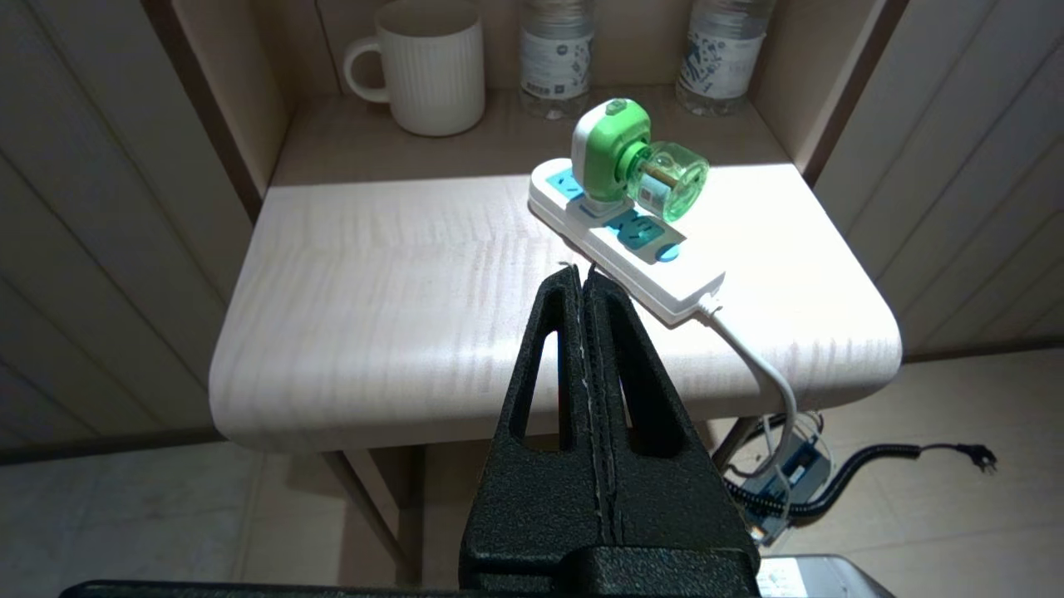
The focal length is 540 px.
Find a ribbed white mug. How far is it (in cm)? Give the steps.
Location: (426, 40)
Opposite edges: (344, 68), (483, 68)
Span in pixels = 483 - 344 = 139 px
Actual span ≈ 12.5 cm
Depth = focal length × actual span / span in pixels = 540 × 12.5 / 139 = 48.6 cm
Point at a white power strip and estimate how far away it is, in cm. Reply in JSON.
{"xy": [662, 264], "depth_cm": 36.7}
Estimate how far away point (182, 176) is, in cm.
58.5
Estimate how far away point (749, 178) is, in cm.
47.2
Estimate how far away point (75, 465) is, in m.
1.087
